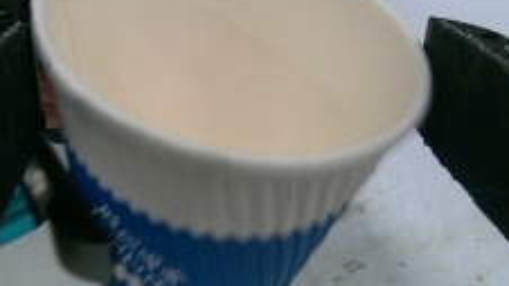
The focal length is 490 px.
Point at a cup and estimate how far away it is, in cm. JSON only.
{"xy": [233, 66], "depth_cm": 14.2}
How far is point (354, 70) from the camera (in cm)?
10.5
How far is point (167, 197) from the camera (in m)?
0.085
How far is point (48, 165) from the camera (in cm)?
11.0
